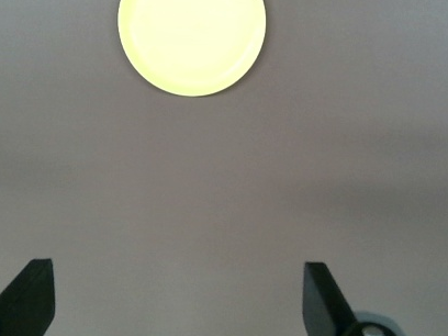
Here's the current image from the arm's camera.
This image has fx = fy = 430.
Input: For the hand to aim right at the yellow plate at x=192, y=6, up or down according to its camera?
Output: Up.
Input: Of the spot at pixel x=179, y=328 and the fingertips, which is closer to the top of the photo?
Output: The fingertips.
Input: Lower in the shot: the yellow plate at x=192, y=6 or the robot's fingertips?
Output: The robot's fingertips.
